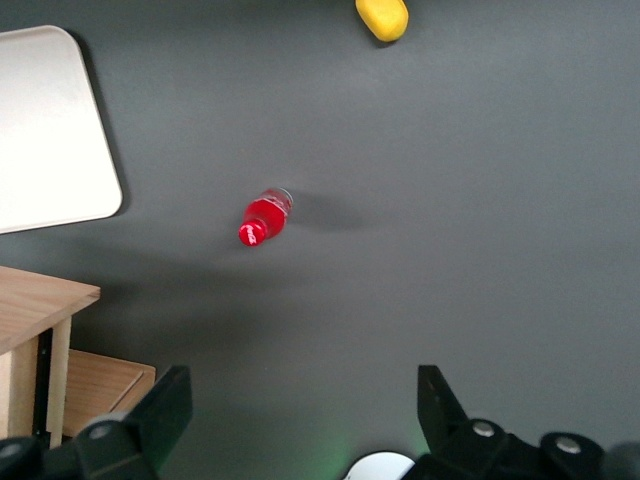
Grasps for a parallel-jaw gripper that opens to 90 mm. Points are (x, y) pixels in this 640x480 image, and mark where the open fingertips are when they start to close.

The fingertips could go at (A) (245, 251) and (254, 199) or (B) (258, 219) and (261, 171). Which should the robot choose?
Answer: A

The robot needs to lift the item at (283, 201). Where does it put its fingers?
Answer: [[240, 209], [278, 237]]

